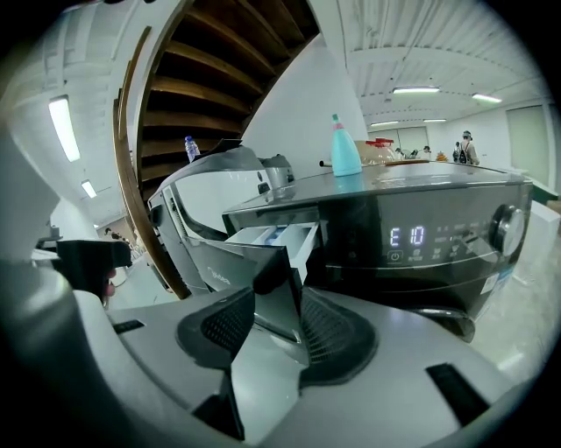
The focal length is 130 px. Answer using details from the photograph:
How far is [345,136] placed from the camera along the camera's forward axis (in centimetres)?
30.4

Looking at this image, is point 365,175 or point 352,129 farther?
point 352,129

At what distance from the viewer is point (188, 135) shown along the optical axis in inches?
42.36

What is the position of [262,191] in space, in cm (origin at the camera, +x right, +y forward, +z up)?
(-9.1, 64.5, 14.9)

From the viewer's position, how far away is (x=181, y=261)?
2.058ft

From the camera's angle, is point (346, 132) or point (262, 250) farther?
point (346, 132)

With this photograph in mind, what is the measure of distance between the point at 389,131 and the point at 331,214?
6.052 m

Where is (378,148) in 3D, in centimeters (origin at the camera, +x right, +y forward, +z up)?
(62.3, 66.6, 46.6)

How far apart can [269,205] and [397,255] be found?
0.601ft

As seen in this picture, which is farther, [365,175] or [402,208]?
[365,175]

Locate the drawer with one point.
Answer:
[273, 238]

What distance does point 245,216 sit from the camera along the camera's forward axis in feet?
0.753

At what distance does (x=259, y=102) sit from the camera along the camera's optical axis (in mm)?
1300

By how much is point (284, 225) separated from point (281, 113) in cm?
170.7

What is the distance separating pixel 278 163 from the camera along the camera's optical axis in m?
1.174

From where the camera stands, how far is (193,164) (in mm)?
478

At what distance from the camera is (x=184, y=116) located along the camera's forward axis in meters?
0.858

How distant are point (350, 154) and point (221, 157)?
1.591 ft
